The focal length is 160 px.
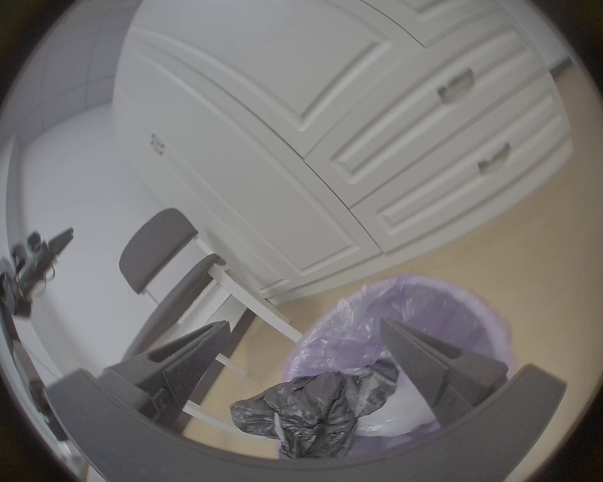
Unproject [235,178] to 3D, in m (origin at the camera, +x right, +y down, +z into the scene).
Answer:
(-0.226, -0.215, 0.515)

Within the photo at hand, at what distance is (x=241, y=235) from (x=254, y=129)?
437mm

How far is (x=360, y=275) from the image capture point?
0.59m

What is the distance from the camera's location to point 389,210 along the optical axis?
0.40 metres

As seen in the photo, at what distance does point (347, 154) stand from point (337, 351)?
39.9 centimetres

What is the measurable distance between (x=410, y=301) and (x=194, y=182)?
799 mm

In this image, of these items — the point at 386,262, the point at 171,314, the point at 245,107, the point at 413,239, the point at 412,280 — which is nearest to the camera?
the point at 412,280

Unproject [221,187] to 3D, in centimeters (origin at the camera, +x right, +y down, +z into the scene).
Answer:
(-30.2, -20.4, 56.1)

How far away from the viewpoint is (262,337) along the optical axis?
0.81 metres

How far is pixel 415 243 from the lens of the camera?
427 mm

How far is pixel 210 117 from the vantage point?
39.7 cm

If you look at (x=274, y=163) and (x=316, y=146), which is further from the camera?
(x=274, y=163)

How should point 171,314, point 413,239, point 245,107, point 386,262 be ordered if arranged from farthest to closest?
point 386,262
point 413,239
point 245,107
point 171,314

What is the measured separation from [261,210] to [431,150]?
0.53 meters

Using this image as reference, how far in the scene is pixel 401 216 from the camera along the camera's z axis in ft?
1.29

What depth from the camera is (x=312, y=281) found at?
0.72 m

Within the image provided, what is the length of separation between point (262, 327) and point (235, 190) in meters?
0.79

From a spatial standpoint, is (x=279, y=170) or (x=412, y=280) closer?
(x=412, y=280)

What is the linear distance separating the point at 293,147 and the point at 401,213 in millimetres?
335

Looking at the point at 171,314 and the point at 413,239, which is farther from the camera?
the point at 413,239

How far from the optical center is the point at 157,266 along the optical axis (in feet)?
1.70

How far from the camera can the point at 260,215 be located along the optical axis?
1.895 ft

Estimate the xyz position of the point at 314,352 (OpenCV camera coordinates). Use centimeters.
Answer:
(1.8, 15.4, 19.9)
